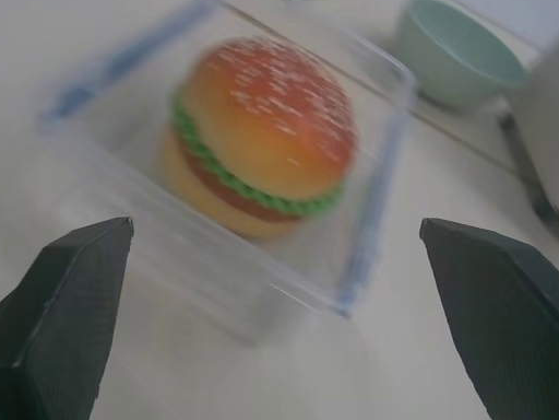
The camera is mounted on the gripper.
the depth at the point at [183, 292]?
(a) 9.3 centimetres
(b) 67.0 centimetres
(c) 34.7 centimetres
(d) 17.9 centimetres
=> (d) 17.9 centimetres
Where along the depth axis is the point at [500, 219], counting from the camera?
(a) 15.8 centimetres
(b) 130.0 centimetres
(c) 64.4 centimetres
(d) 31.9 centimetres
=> (d) 31.9 centimetres
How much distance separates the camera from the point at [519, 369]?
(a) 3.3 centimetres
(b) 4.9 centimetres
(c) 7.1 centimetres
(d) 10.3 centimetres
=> (c) 7.1 centimetres
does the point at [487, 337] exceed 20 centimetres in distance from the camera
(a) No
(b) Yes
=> (a) No
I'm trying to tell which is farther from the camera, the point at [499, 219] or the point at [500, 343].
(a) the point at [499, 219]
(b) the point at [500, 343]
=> (a) the point at [499, 219]
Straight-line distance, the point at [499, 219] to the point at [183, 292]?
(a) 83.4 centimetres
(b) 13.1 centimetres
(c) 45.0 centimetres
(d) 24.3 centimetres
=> (d) 24.3 centimetres
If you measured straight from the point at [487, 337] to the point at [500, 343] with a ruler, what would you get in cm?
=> 0.4 centimetres
